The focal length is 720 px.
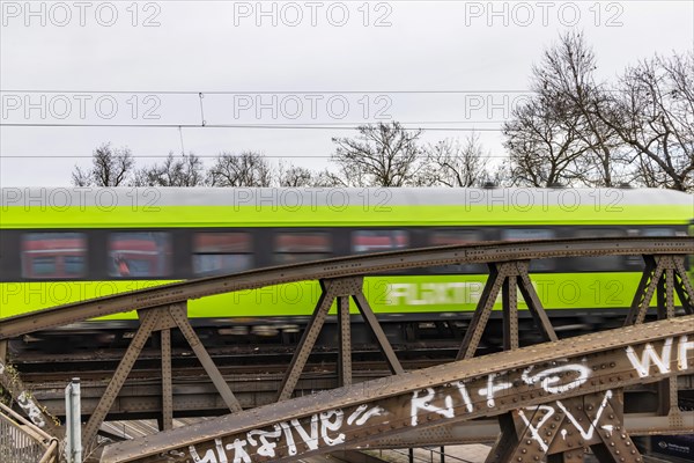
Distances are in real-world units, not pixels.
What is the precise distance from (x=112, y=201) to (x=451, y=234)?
6805 mm

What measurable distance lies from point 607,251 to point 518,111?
26.8 m

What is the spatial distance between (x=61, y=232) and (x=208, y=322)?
130 inches

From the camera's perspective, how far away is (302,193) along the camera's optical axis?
14562mm

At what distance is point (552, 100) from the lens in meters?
34.8

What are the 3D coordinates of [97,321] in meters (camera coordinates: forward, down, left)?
(13.89, 1.72, 4.80)

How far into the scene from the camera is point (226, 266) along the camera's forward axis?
46.7ft

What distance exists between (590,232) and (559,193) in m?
1.04

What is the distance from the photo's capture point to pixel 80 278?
13.9m

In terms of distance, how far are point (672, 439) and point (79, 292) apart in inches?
811

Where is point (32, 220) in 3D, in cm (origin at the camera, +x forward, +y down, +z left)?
(1383, -21, 601)

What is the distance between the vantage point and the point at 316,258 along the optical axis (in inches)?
564

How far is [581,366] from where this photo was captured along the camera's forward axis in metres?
4.97

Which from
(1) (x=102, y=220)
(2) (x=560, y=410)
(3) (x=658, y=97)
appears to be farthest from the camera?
(3) (x=658, y=97)

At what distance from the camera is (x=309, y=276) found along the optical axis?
386 inches

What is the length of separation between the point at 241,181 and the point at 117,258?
44595 mm

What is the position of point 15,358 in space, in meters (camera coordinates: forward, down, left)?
(14.14, 2.48, 6.49)

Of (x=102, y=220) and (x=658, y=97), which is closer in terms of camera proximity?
(x=102, y=220)

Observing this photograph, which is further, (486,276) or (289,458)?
(486,276)

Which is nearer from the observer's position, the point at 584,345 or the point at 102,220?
the point at 584,345

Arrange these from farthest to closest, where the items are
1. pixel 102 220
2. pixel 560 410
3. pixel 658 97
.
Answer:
1. pixel 658 97
2. pixel 102 220
3. pixel 560 410

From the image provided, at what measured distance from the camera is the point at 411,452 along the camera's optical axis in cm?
1947

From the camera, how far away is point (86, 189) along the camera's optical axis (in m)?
14.3
